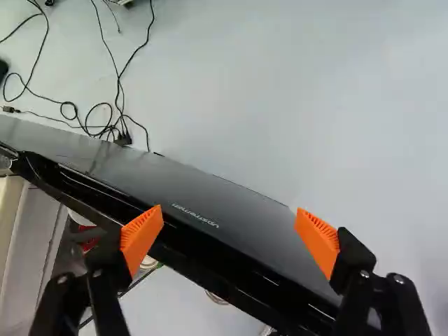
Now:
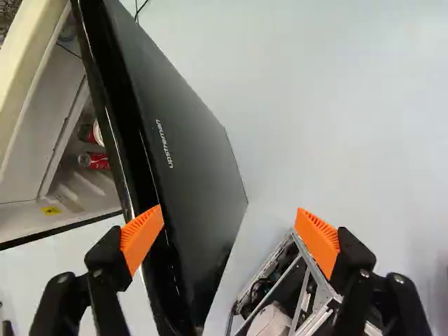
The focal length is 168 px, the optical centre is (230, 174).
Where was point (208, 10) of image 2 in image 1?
[184, 68]
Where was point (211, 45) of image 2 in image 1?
[190, 100]
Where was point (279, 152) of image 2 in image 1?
[271, 194]
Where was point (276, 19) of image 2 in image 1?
[247, 68]
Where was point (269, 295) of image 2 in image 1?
out of view
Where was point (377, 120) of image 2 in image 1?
[362, 149]
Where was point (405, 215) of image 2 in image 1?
[410, 242]
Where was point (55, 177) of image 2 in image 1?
[51, 278]
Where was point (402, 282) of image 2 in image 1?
on the gripper
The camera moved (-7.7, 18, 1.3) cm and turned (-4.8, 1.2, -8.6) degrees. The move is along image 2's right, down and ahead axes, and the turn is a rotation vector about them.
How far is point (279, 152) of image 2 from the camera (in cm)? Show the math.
In image 1: (271, 194)
Lens distortion: small
Corrected for the turn = (271, 194) rotated by (4.8, -1.2, 8.6) degrees = (265, 185)
Disparity in y = 185 − 152 = 33 px
Pixels from centre = 185 − 174 = 11 px
Depth = (focal length × move down − pixels from centre × move ahead) / disparity = (168 × 18 − 11 × 1.3) / 33 = (3024 − 14.3) / 33 = 3009.7 / 33 = 91.2 cm
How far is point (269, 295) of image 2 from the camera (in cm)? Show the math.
In image 1: out of view, so can't triangulate
Depth by eye ≈ 62.3 cm
